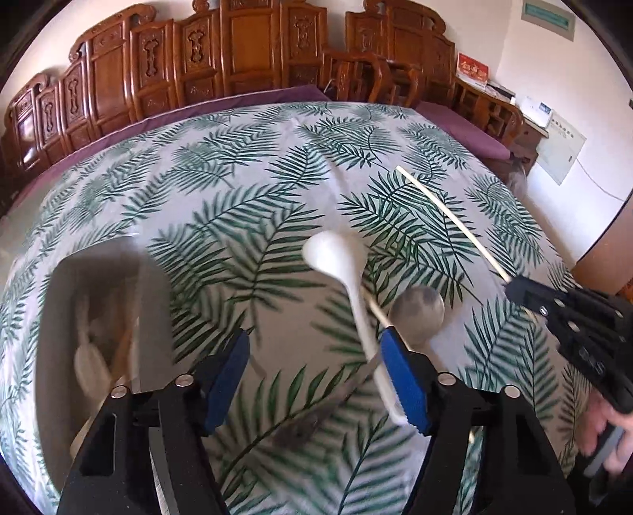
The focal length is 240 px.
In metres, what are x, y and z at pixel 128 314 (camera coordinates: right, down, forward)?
(-0.162, 0.039, 0.163)

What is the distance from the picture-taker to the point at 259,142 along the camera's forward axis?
336mm

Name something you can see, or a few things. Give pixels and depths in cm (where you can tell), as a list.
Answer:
- loose chopstick (378, 309): 18.5 cm
- palm-leaf tablecloth (245, 166): 29.1 cm
- held chopstick (472, 237)
- grey utensil holder (107, 317)
- stainless steel spoon (419, 313): 17.3 cm
- white ceramic spoon (341, 258): 18.8 cm

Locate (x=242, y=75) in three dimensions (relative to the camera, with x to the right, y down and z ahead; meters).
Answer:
(-0.328, -0.867, 0.794)

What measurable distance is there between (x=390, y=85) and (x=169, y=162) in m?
0.604

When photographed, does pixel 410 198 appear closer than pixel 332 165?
Yes

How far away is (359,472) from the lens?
11.7 centimetres

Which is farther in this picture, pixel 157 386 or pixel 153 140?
pixel 153 140

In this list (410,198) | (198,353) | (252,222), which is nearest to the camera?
(198,353)

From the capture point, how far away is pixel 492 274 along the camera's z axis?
22.0 centimetres

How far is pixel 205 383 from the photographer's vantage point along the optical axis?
0.074 meters

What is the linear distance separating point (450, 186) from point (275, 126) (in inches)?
12.12

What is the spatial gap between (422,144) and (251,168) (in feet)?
1.050

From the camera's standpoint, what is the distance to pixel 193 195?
0.836 feet

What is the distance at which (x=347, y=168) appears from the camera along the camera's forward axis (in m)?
0.302

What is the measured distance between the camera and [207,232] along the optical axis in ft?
0.725

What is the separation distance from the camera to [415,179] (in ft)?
0.957

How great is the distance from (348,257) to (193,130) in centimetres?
41.1
